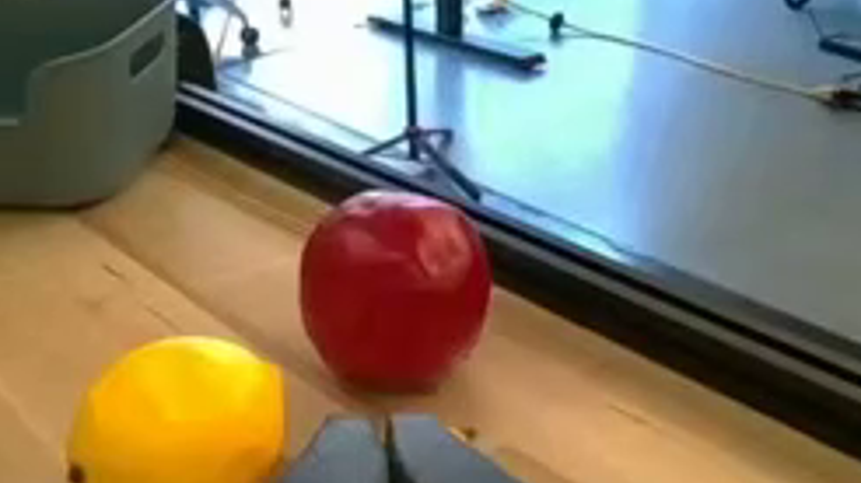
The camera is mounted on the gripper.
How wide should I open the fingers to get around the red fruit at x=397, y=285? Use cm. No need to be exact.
Approximately 6 cm.
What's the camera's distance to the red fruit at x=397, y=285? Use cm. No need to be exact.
Approximately 37 cm.
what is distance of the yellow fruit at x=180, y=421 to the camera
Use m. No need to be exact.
Approximately 0.32 m.
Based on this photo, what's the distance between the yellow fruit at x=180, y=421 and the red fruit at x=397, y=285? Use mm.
Approximately 90 mm.
